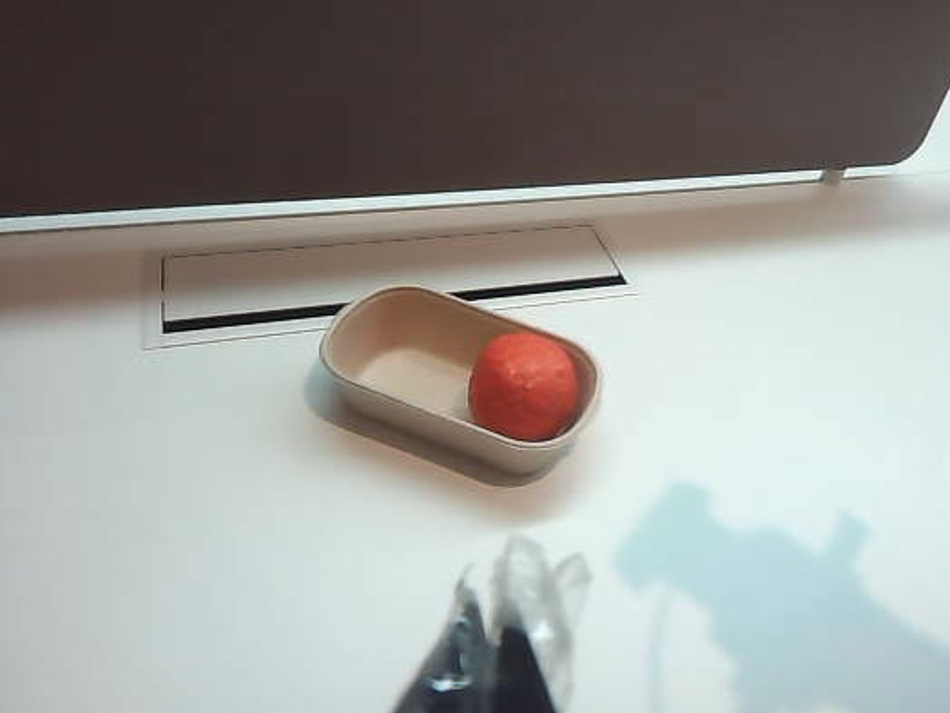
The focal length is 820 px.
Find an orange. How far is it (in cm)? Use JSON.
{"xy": [524, 385], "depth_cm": 52.1}
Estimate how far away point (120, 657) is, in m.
0.42
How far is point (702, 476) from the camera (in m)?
0.57
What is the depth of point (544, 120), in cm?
72.7
